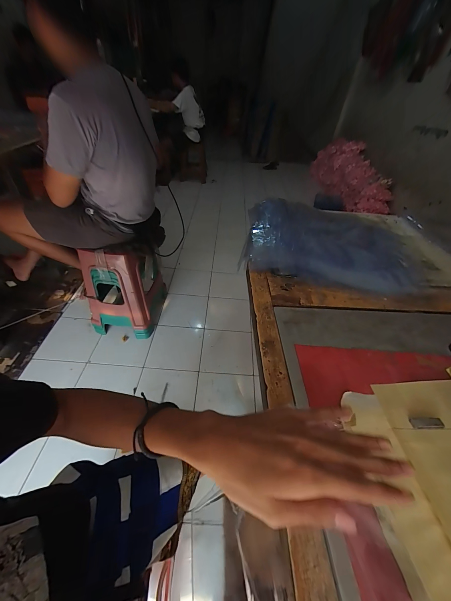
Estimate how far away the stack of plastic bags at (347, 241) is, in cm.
55.0
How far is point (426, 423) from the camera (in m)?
0.280
